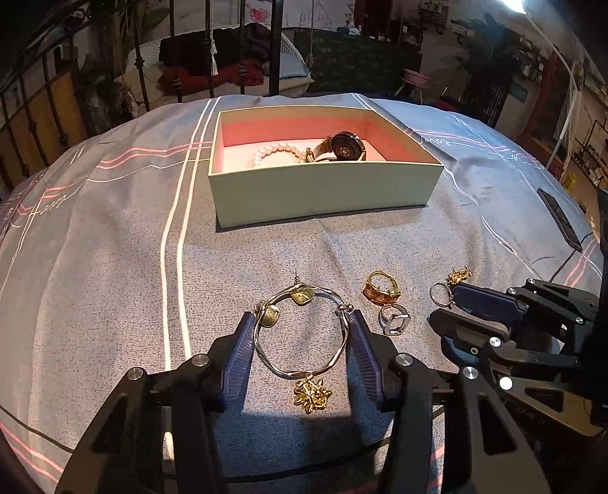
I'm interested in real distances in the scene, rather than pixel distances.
- the spot at column 393, row 197 to the spot at column 205, row 281 dist: 16 centimeters
- farther object (the spot at column 155, row 182 | the spot at column 260, row 103): The spot at column 260, row 103
- the spot at column 260, row 103 to the spot at column 428, row 345 dist: 41 centimeters
- camera depth of the spot at column 358, row 388: 10 centimeters
- the spot at column 176, row 231/the spot at column 428, row 345 closer to camera: The spot at column 428, row 345
- the spot at column 393, row 197 range from camera: 19 centimeters
- the spot at column 155, row 182 to the spot at column 358, row 388 dist: 25 centimeters
- the spot at column 205, row 281 depth estimate: 14 centimeters
